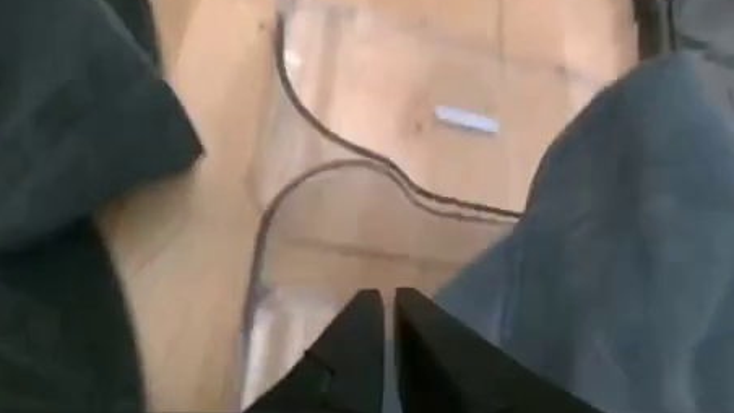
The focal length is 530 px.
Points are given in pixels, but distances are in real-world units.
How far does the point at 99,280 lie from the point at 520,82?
0.267m

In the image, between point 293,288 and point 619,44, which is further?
point 619,44

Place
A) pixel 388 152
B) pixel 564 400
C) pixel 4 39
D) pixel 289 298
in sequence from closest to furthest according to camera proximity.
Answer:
pixel 564 400 → pixel 4 39 → pixel 289 298 → pixel 388 152

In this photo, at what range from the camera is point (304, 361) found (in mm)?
72

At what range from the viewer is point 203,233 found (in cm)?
23.3

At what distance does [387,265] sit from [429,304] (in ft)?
0.541

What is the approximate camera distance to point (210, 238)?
0.233 metres

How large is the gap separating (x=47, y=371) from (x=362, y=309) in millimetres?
156

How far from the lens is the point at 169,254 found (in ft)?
0.735

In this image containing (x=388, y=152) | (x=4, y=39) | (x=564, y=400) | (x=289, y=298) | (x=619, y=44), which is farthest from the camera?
(x=619, y=44)

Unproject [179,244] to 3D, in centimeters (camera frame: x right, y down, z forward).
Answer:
(-8.3, 1.7, 22.7)

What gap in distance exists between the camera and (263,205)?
249 millimetres

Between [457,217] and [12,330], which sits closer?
[12,330]

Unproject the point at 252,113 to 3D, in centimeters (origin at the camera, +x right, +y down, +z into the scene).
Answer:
(-5.8, -4.7, 26.4)

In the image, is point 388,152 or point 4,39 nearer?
point 4,39

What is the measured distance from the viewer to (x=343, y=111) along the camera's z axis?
0.284 m

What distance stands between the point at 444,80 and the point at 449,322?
25.1 cm

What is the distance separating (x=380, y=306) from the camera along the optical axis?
0.313 ft

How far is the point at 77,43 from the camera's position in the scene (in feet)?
0.574

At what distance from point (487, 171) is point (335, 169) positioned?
9.1 cm

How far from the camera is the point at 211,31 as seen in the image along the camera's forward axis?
0.893 ft

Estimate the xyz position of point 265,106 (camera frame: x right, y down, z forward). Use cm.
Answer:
(-5.3, -5.1, 26.8)

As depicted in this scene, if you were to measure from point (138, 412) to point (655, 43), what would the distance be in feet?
1.307
